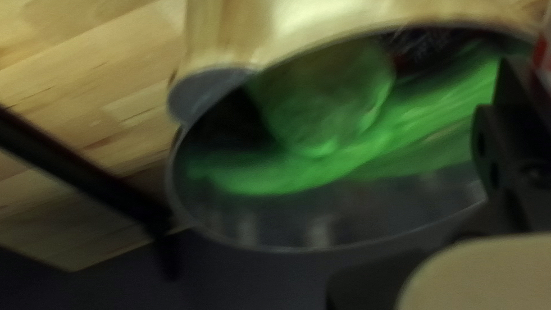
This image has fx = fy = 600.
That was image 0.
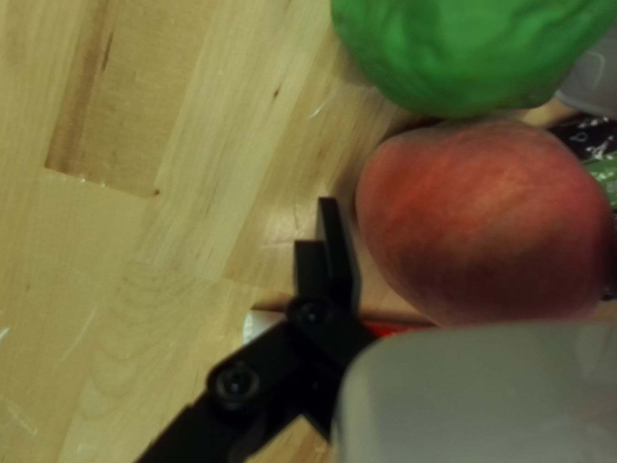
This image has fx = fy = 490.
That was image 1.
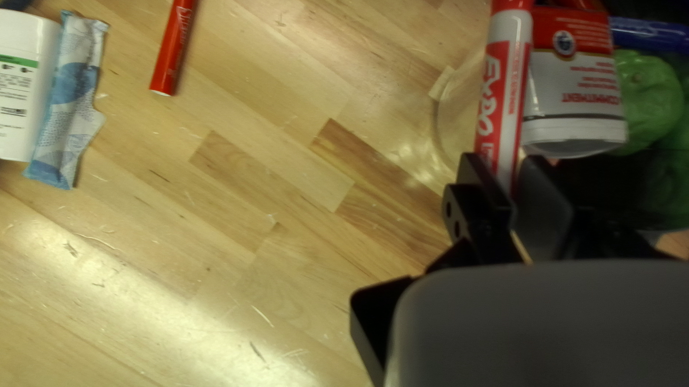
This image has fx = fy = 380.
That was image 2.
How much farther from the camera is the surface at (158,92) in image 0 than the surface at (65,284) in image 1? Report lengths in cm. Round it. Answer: 29
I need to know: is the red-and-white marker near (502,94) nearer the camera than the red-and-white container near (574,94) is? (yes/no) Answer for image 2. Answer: Yes.
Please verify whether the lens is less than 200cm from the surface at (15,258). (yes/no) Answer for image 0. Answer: Yes.
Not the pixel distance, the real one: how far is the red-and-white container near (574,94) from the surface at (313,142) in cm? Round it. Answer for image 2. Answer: 21
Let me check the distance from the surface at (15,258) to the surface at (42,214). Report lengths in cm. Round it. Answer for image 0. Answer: 19
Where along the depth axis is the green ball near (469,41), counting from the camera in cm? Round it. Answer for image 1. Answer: 11
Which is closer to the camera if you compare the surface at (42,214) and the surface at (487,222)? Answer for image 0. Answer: surface at (487,222)
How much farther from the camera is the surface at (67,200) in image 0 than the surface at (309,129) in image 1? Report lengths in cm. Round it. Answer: 40
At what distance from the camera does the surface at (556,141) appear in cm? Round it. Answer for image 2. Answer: 20
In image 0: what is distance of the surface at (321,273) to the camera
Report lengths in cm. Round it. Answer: 59
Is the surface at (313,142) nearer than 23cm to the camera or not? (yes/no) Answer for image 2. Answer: No.
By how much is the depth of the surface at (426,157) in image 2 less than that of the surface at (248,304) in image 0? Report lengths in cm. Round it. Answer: 25
